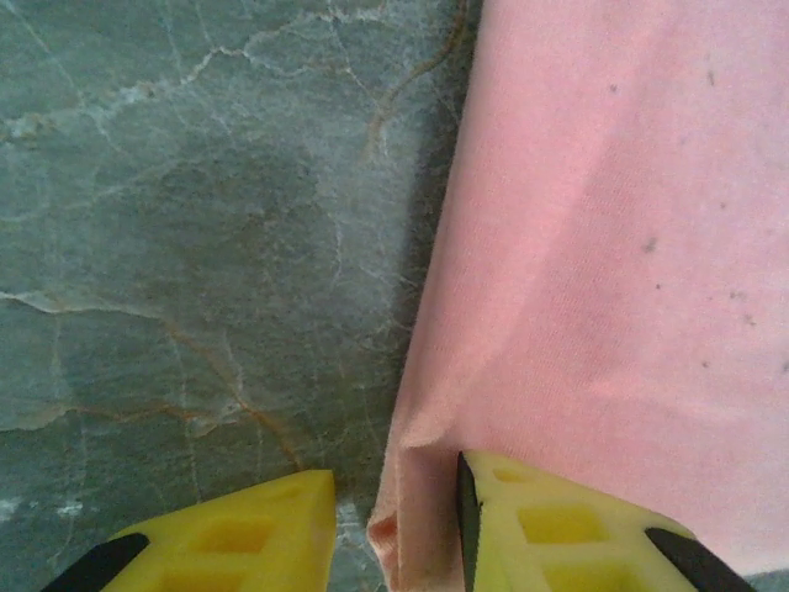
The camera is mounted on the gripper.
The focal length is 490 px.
Operator: TCP to the pink shirt @ x=617, y=247, side/vertical/depth components? Reply in plain English.
Robot: For the jaws to reach the pink shirt @ x=617, y=247, they need to travel 2 in right, 1 in up and 1 in forward.
